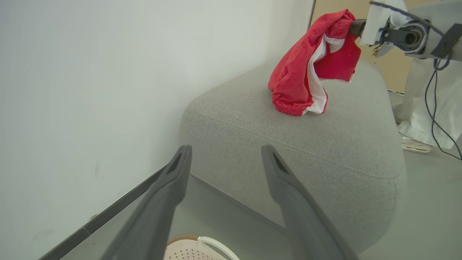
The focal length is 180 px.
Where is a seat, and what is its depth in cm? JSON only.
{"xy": [288, 144], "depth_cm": 35.1}
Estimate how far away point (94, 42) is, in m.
0.350
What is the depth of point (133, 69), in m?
0.437
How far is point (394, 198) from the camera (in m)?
0.288
